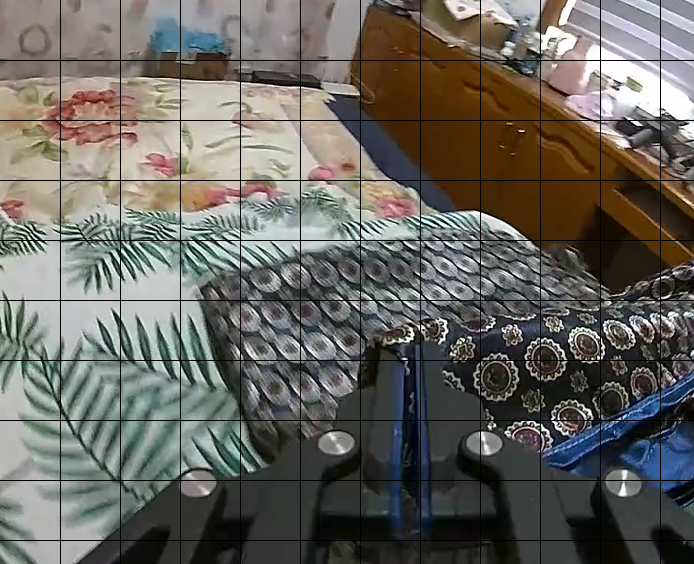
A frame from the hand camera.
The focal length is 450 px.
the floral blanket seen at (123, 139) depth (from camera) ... 0.9 m
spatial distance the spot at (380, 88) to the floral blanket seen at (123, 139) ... 1.4 m
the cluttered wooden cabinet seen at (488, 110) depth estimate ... 1.5 m
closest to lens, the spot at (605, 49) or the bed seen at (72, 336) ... the bed seen at (72, 336)
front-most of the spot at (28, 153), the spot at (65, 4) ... the spot at (28, 153)
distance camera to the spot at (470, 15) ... 1.5 m
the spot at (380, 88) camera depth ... 2.0 m
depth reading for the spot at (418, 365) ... 0.1 m
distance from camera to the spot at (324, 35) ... 1.9 m
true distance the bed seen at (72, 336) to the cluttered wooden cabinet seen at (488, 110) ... 1.5 m
